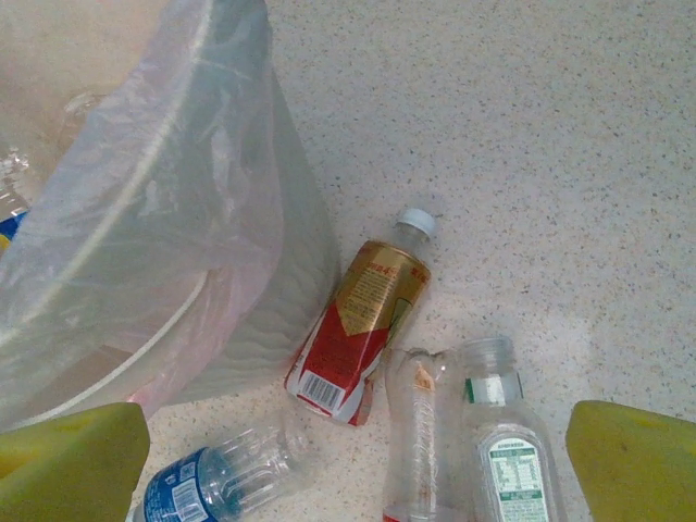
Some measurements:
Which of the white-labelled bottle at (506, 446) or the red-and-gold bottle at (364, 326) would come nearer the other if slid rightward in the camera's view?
the red-and-gold bottle

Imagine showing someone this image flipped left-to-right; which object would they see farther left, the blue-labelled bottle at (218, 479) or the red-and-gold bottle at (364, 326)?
the red-and-gold bottle

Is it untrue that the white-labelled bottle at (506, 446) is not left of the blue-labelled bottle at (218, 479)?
no

